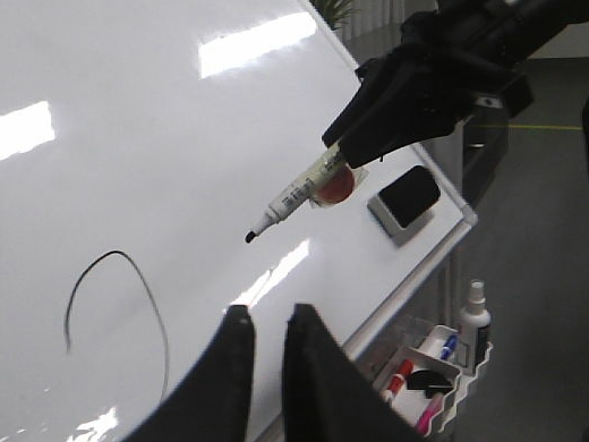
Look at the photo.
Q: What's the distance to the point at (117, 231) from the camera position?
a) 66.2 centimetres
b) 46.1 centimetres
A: b
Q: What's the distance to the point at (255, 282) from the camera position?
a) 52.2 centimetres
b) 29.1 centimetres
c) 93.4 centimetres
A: a
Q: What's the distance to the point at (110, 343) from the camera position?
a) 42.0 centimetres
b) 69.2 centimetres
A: a
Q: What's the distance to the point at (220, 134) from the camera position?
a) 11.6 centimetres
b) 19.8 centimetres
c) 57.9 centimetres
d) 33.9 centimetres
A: c
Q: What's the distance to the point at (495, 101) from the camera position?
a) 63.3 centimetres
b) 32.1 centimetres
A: b
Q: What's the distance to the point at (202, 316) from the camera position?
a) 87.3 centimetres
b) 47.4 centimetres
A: b
